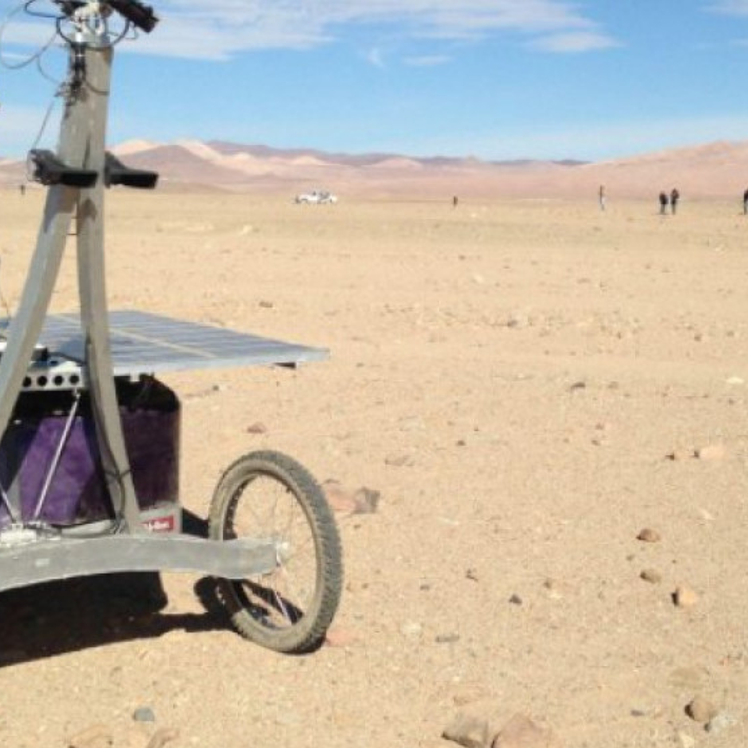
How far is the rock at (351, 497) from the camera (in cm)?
739.1
